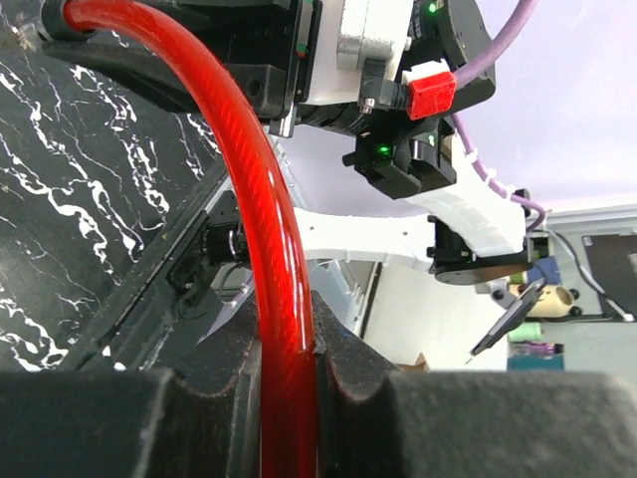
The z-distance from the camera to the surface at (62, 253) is 17.8 in.
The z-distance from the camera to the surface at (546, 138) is 27.9 in.
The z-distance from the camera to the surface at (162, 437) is 1.4 in.
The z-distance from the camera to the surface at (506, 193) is 18.0 in.
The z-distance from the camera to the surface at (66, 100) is 18.5 in.
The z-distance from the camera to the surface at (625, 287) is 27.3 in.
